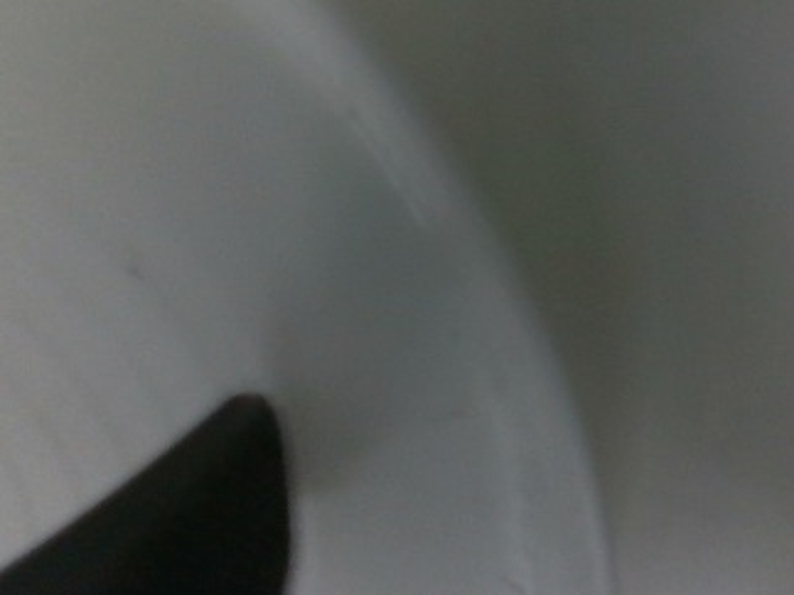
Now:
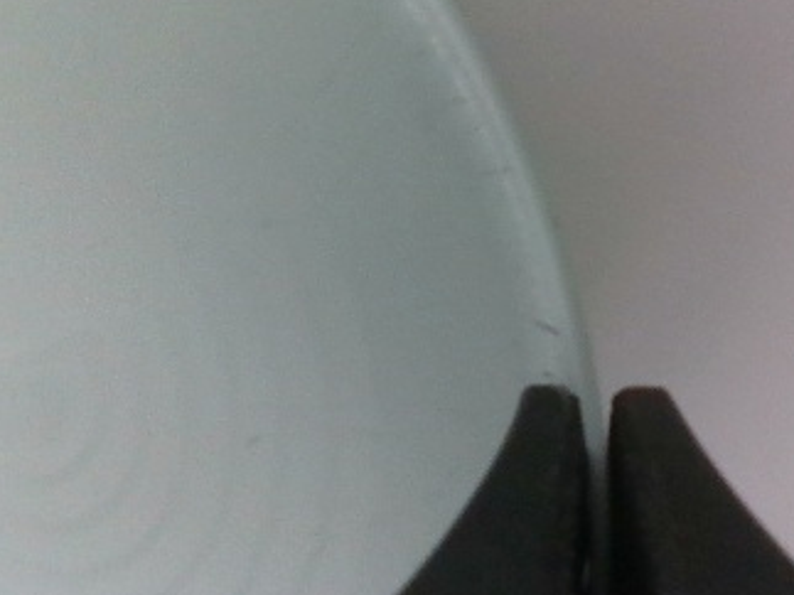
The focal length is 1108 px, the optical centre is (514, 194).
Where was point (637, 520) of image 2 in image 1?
on the gripper
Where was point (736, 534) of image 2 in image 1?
on the gripper
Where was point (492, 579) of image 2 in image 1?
on the gripper
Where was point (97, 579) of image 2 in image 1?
out of view
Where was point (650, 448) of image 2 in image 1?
on the gripper
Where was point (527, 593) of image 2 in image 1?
on the gripper
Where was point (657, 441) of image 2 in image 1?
on the gripper
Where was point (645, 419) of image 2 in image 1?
on the gripper
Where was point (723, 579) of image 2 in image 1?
on the gripper
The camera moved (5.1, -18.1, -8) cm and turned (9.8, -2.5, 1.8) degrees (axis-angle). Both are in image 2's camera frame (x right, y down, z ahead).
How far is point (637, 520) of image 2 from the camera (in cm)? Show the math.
In image 1: it moves with the camera, so can't triangulate
Depth by eye: about 9.2 cm
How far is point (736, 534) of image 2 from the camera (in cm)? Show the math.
In image 1: it moves with the camera, so can't triangulate
Depth by eye: about 8.7 cm
